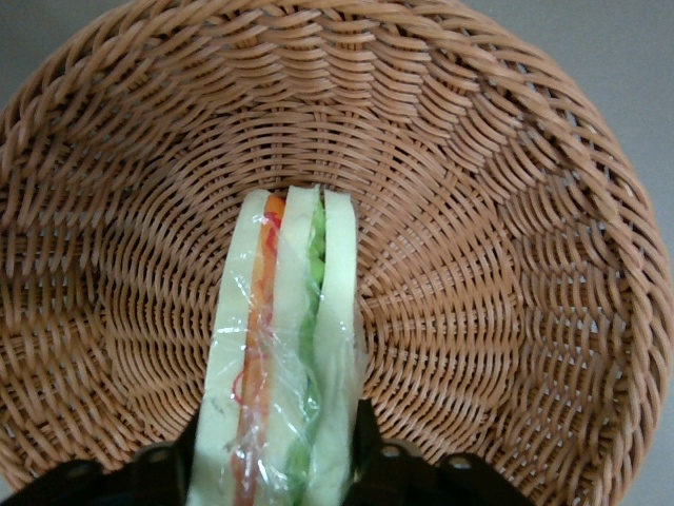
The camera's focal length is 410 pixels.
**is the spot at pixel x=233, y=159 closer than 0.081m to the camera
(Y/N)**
N

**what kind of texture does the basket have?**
woven wicker

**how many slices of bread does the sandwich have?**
three slices

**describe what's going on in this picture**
a black gripper is holding a plastic-wrapped sandwich over a round, light brown wicker basket. the sandwich has pale bread with orange-red and green fillings. the basket sits on a plain grey surface.

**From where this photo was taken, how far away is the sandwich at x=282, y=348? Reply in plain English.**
0.14m from the camera.

